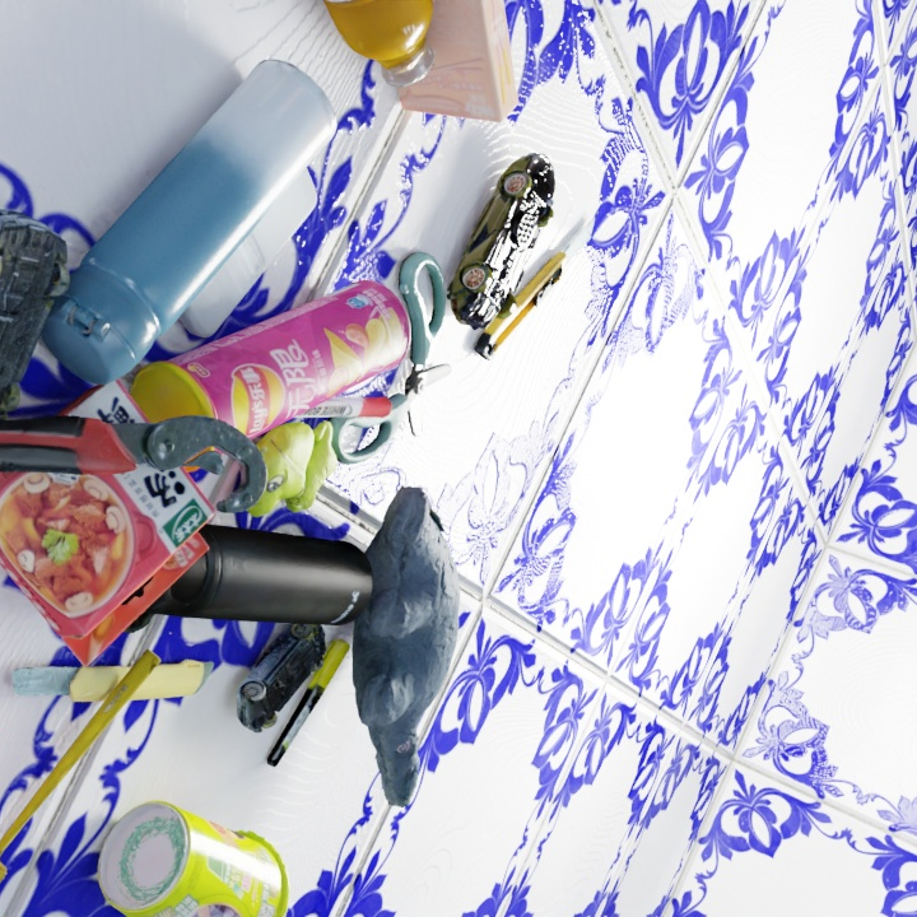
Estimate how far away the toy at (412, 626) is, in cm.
100.0
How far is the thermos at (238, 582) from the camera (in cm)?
83.9
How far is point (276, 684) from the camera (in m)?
0.926
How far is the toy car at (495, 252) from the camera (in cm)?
98.9
